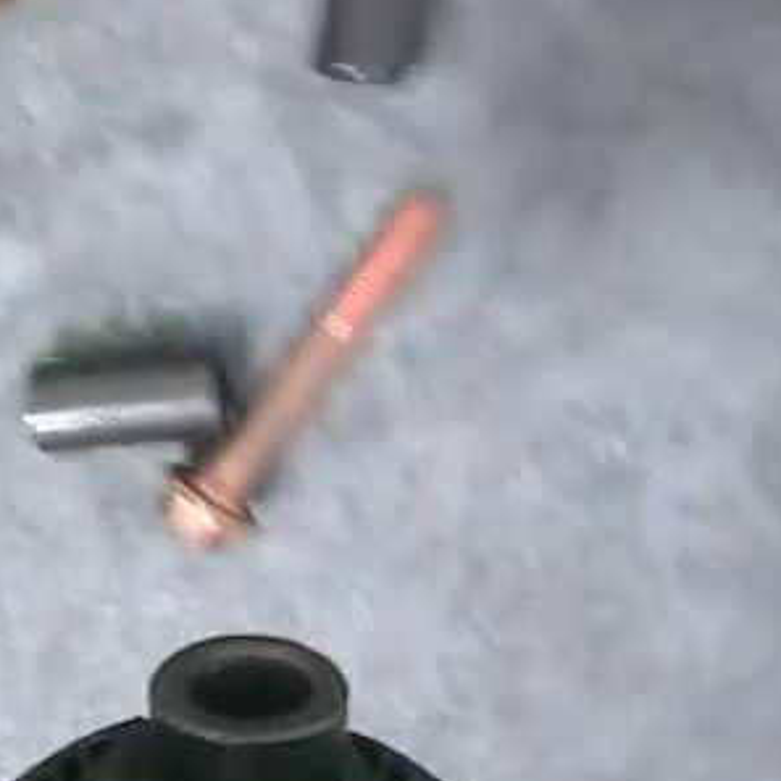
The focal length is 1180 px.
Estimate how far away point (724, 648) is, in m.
0.234
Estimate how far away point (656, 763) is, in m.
0.242
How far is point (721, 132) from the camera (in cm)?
20.3
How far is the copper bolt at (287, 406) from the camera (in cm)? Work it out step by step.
Real size ~ 7.4 cm
Edges: (184, 537), (443, 209)
Size in the image = sqrt((443 - 184)**2 + (537 - 209)**2) = 418 px
Depth = focal length * real size / size in the image = 1180 * 7.4 / 418 = 20.9 cm
